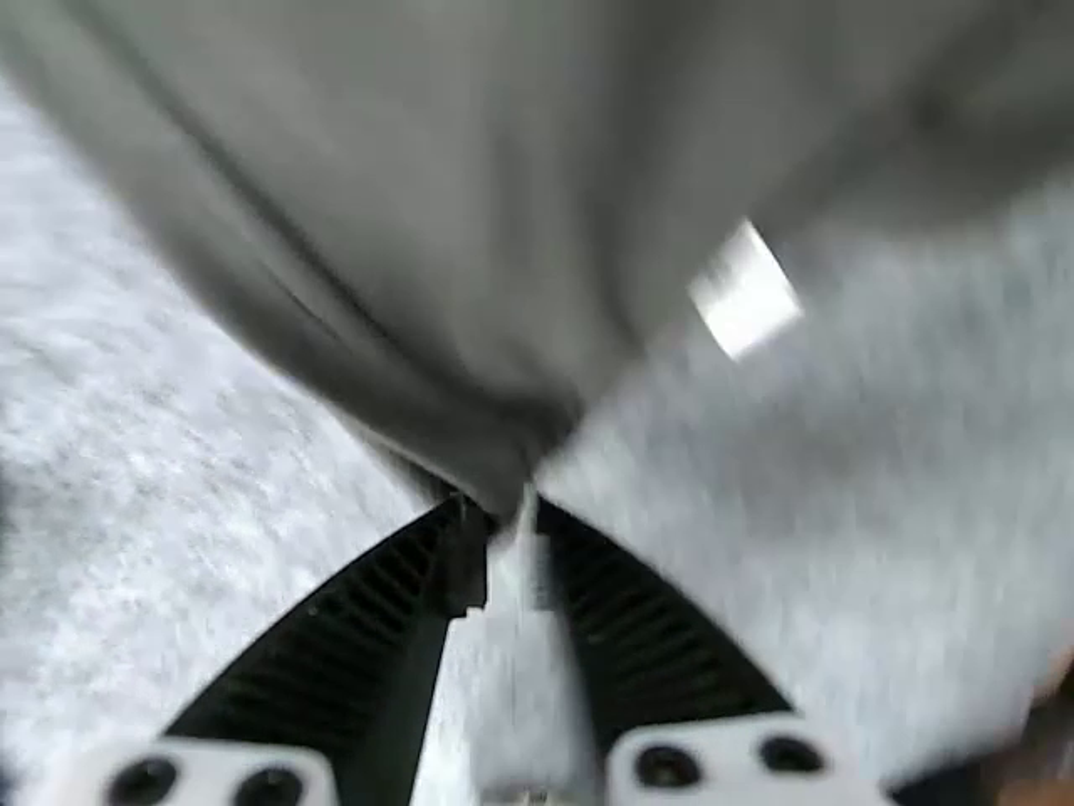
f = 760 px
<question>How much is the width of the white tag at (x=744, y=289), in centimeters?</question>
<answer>1.9</answer>
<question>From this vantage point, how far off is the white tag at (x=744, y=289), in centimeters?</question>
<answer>16.0</answer>
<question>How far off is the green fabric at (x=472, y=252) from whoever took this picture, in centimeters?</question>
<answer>15.4</answer>
